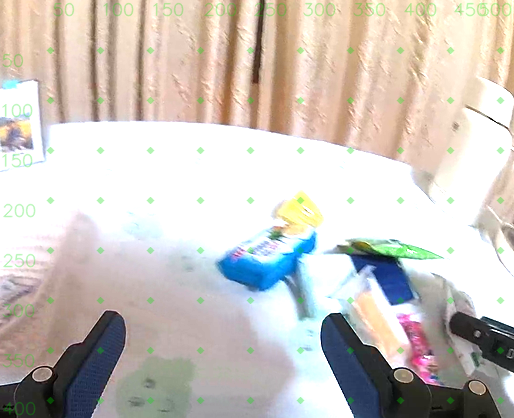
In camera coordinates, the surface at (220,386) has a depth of 15.0 cm.
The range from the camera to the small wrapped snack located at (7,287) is 16.6 cm.
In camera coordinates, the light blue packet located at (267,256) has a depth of 22.3 cm.
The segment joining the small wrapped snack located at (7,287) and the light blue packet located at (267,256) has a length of 22.3 cm.
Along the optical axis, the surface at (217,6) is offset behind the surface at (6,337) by 53.2 cm.
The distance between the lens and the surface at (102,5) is 62.9 cm.
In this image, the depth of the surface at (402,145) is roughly 90.1 cm.
